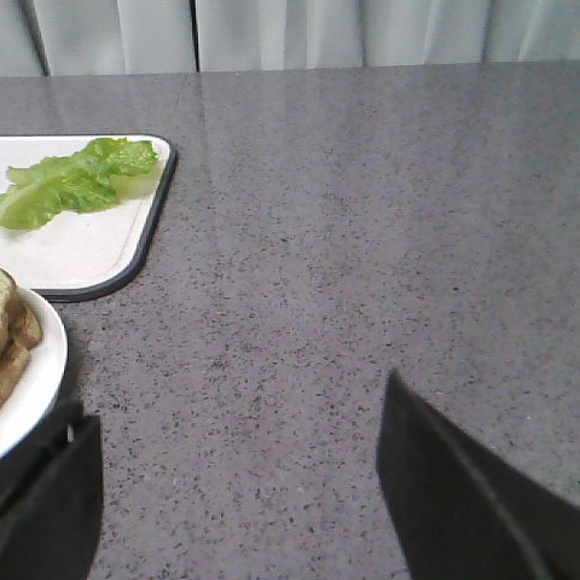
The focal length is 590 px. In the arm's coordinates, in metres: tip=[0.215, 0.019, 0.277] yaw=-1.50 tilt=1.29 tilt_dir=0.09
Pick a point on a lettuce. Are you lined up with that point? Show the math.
Lettuce: pixel (47, 187)
Going straight down, the gripper lands: below the image
Error right in the image ≈ -0.164 m
Error up in the image ≈ 0.365 m
Image right, in the arm's axes = (cos(yaw), sin(yaw)) = (cos(-1.50), sin(-1.50)) = (0.071, -0.997)
Image up, in the arm's axes = (-sin(yaw), cos(yaw)) = (0.997, 0.071)
Move = error right × image right + error up × image up = -0.164 × (0.071, -0.997) + 0.365 × (0.997, 0.071) = (0.352, 0.189) m
Target = tip + move = (0.215, 0.019) + (0.352, 0.189) = (0.567, 0.208) m
Distance to move = √(0.352² + 0.189²) = 0.400 m
Lined up (within 0.02 m)? 0.400 ≥ 0.02, so no
